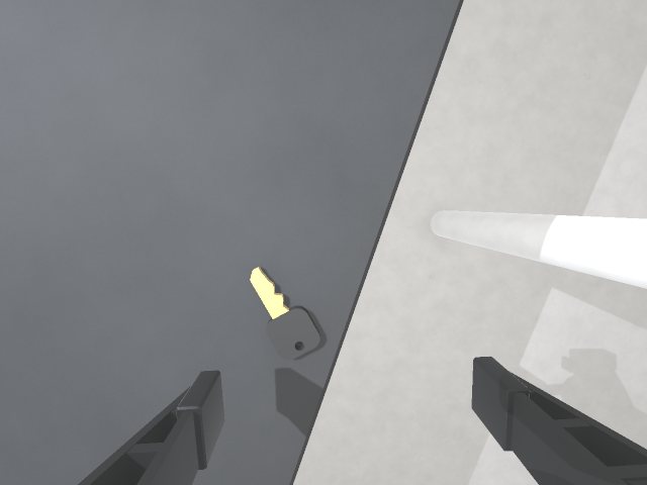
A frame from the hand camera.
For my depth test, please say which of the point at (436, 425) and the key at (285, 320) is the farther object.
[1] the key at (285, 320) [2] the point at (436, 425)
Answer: [2]
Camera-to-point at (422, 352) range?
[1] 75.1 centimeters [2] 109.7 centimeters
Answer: [2]
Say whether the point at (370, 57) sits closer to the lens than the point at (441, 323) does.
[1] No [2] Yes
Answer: [2]
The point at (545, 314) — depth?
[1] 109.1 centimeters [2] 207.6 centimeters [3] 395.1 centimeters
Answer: [1]
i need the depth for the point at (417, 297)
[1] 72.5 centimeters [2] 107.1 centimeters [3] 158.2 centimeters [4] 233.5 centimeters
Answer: [2]
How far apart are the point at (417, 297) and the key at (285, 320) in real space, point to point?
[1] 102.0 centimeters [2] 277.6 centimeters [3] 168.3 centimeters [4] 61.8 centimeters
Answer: [1]
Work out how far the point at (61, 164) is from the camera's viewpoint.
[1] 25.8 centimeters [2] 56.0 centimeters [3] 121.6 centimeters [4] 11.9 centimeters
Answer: [4]
